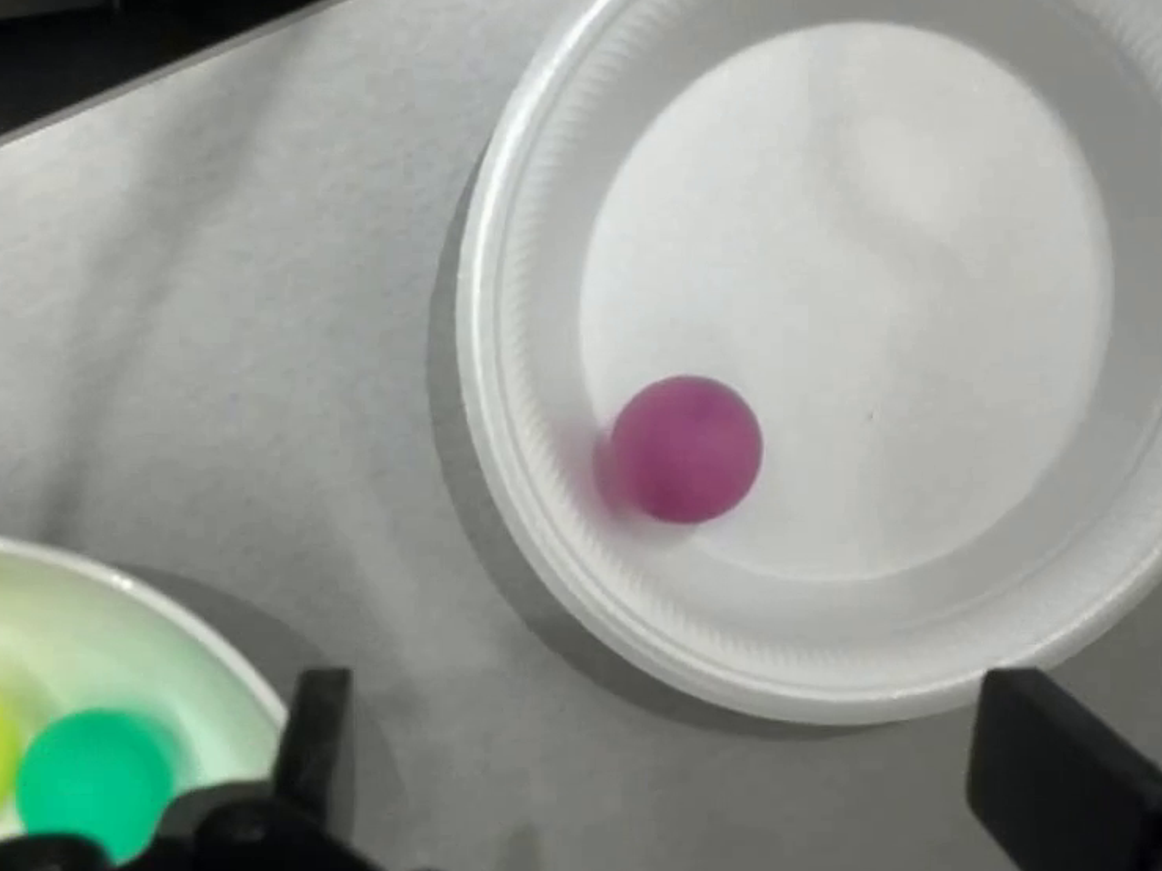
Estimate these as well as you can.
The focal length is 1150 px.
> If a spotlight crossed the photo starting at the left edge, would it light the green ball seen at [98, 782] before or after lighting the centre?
before
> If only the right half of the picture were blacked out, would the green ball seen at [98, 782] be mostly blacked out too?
no
